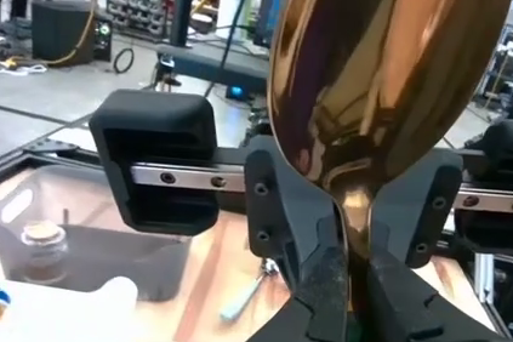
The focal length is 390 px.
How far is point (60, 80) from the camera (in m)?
3.770
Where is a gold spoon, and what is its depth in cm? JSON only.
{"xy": [387, 35], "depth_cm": 8.9}
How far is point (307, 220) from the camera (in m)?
0.124
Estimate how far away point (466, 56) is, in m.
0.091
